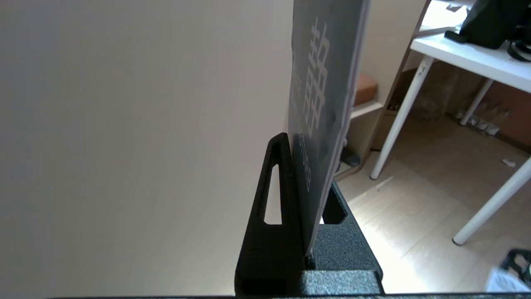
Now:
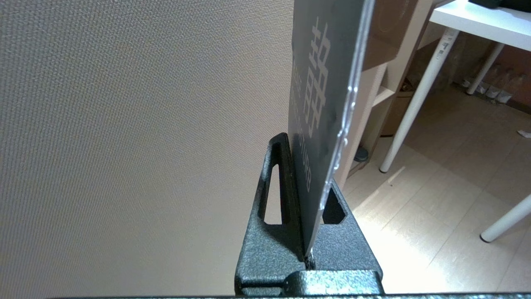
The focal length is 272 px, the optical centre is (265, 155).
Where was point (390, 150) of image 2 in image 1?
[378, 159]
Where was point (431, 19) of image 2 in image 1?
[412, 47]
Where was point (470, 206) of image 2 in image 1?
[447, 215]
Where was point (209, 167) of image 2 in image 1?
[232, 85]
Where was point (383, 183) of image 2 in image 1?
[372, 187]
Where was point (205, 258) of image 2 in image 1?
[220, 158]
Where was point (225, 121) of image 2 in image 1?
[244, 58]
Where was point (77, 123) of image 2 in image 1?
[185, 38]
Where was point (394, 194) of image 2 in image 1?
[380, 198]
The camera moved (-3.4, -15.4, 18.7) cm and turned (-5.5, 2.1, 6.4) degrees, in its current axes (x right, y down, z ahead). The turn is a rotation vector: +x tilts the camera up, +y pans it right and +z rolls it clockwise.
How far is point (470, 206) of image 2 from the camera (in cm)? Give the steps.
In image 1: (447, 215)
Lens distortion: small
Without the rotation = (447, 215) rotated by (5.5, -2.1, -6.4) degrees = (435, 168)
Disparity in y = 168 - 206 = -38 px
Pixels from centre = 168 - 155 = 13 px
Depth = (focal length * move down - pixels from centre * move ahead) / disparity = (272 * (-15.4) - 13 * 18.7) / (-38) = (-4188.8 - 243.1) / (-38) = -4431.9 / (-38) = 116.6 cm
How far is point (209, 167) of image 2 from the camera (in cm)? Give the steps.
In image 1: (232, 85)
Lens distortion: small
Without the rotation = (232, 85) rotated by (5.5, -2.1, -6.4) degrees = (211, 61)
Disparity in y = 61 - 167 = -106 px
Pixels from centre = 61 - 155 = -94 px
Depth = (focal length * move down - pixels from centre * move ahead) / disparity = (272 * (-15.4) - (-94) * 18.7) / (-106) = (-4188.8 - (-1757.8)) / (-106) = -2431 / (-106) = 22.9 cm
